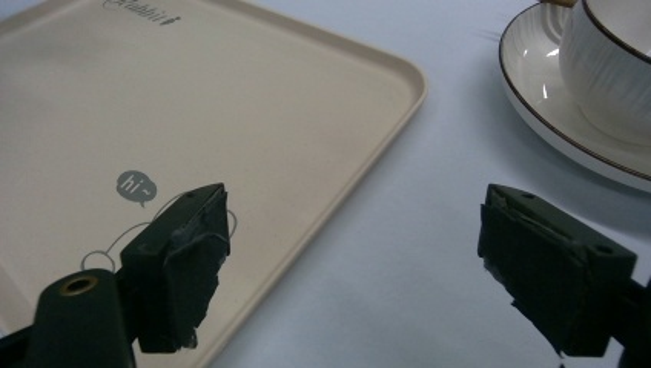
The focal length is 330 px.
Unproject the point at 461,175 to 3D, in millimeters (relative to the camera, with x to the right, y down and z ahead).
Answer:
(81, -5, 196)

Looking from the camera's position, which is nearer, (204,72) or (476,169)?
(476,169)

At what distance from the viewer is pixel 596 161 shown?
0.534ft

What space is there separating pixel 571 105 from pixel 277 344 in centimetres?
21.8

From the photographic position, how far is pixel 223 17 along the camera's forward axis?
30.6 centimetres

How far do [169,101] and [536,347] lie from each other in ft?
0.878

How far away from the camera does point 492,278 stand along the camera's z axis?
16.2 centimetres

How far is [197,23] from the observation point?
0.997 feet

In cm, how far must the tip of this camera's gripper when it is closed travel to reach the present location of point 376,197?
8.2

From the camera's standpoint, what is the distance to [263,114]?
0.764ft

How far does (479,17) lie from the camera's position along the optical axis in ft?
0.933

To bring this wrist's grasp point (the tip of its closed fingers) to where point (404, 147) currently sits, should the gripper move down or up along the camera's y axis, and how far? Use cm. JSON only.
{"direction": "up", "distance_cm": 3.1}

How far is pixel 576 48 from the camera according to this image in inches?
6.44

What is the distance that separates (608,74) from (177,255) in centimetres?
19.2

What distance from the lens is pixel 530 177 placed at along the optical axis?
0.192 m

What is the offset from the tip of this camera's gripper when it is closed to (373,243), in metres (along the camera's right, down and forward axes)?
(0.017, 0.022, 0.063)

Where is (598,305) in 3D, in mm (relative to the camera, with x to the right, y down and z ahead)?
(53, 24, 64)

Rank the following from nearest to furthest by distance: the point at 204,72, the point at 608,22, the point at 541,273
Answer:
the point at 541,273 → the point at 608,22 → the point at 204,72

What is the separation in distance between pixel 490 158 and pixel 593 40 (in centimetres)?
7.4

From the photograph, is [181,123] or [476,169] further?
[181,123]

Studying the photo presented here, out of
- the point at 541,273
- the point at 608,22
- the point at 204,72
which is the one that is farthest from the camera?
the point at 204,72

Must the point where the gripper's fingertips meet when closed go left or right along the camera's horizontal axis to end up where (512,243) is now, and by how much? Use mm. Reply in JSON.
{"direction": "right", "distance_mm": 37}

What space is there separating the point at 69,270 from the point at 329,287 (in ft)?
0.457

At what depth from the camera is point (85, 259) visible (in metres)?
0.180

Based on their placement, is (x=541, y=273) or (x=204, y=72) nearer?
(x=541, y=273)

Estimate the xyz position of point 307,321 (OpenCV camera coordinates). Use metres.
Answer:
(-0.008, 0.064, 0.156)

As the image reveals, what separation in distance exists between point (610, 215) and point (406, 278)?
0.116 m
